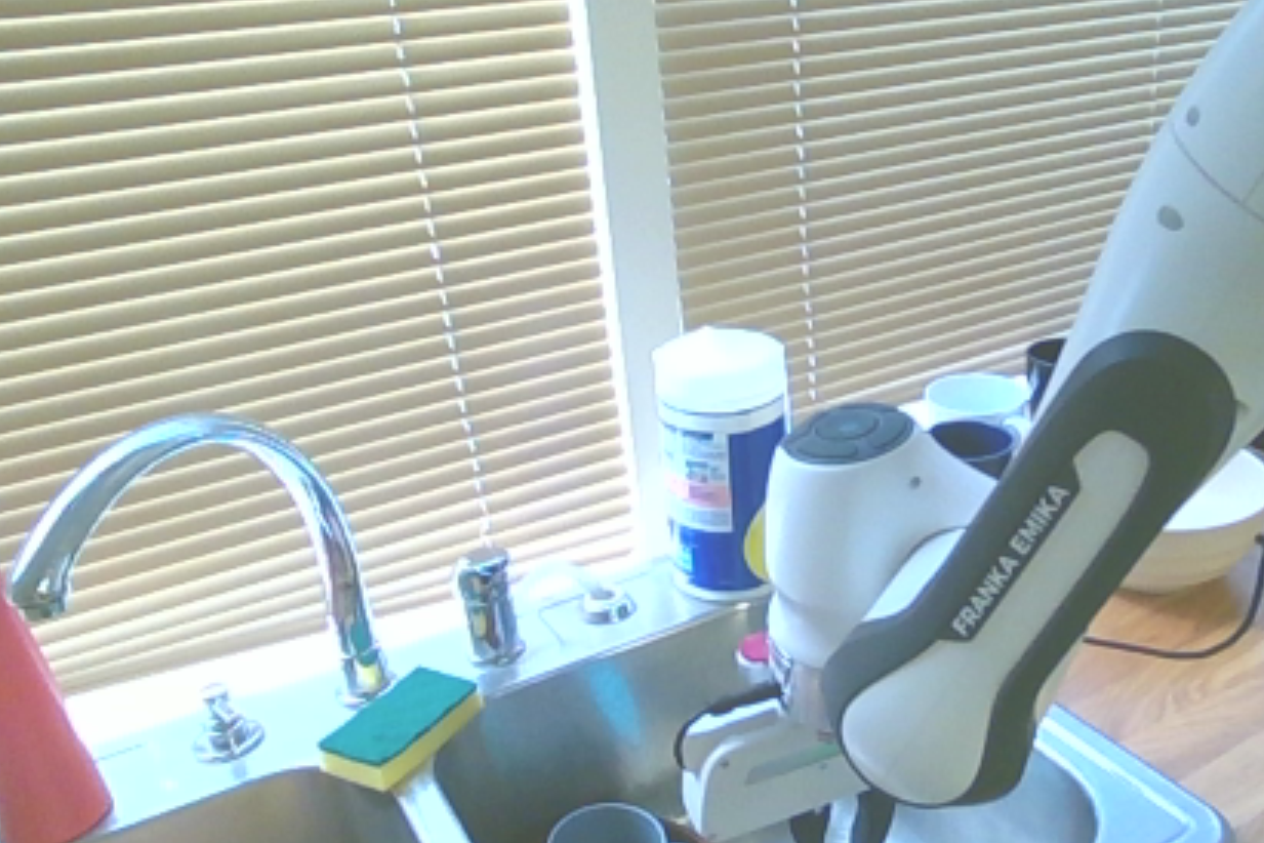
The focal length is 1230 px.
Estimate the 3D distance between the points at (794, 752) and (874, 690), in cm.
18.9
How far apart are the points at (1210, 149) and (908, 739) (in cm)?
26.8
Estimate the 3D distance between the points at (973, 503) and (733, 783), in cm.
22.0
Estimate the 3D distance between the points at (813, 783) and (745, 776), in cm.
4.6
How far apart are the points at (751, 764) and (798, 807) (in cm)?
5.4
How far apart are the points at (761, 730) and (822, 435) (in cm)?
18.1
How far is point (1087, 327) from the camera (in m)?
0.47
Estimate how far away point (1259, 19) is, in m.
0.43
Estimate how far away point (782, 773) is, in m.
0.70
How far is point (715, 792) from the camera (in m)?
0.69
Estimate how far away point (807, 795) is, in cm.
72.1
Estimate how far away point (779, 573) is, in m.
0.65
